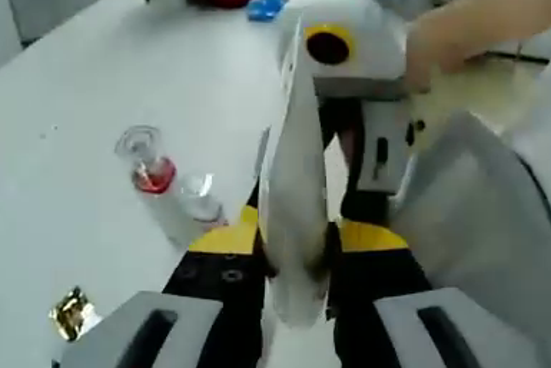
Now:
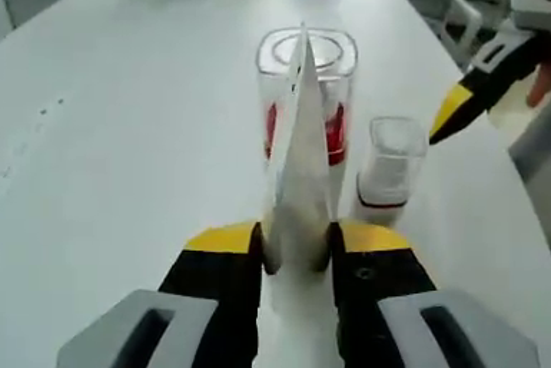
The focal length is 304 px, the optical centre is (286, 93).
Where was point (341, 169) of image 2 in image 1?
[167, 197]
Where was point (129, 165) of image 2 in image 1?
[97, 179]
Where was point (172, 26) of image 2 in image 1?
[144, 66]
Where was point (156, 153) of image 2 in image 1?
[115, 172]
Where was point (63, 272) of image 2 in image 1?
[50, 244]
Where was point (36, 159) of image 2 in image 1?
[37, 170]
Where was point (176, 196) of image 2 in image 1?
[122, 202]
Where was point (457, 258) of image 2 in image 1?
hidden
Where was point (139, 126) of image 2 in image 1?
[107, 152]
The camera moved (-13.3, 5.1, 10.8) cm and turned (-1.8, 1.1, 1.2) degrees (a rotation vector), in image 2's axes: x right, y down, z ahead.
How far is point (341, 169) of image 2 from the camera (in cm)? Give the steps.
Match in image 1: (167, 197)
Lens distortion: too large to triangulate
Depth ≈ 13.5 cm
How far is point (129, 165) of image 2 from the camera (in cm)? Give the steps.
Match in image 1: (97, 179)
Lens distortion: too large to triangulate
Depth ≈ 27.6 cm
